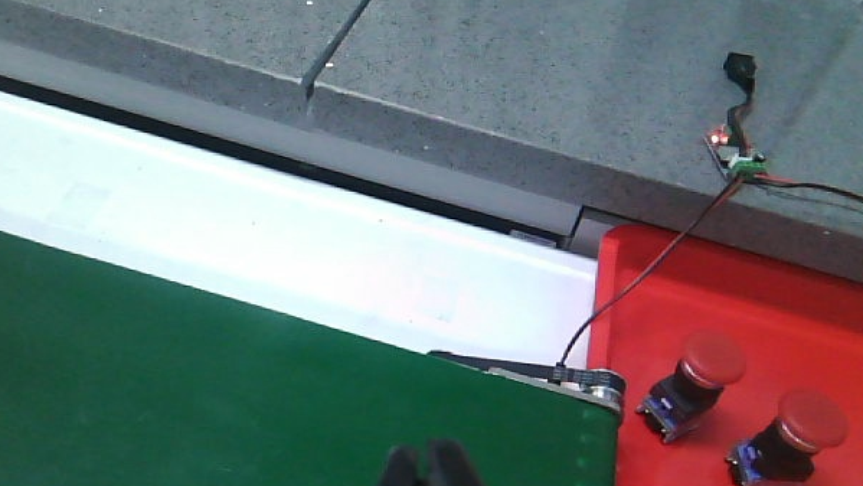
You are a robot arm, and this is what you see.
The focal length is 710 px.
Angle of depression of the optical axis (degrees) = 43
